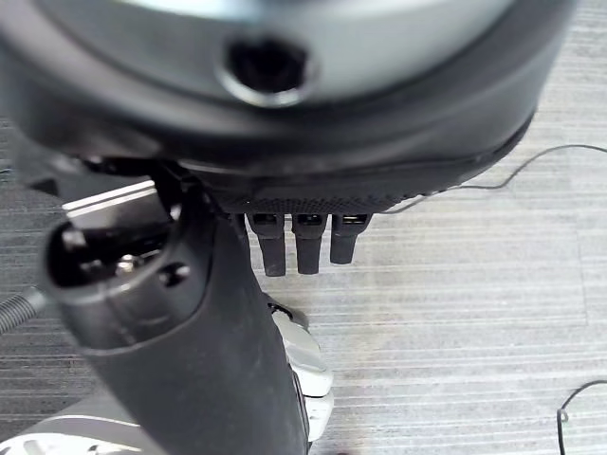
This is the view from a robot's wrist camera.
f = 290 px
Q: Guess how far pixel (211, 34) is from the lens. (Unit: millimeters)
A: 42
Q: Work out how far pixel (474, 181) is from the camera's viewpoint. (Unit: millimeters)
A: 668
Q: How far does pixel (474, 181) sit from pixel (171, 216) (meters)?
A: 0.760
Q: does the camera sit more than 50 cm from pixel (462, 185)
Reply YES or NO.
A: YES.
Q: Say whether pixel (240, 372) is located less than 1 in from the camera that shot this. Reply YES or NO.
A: NO.
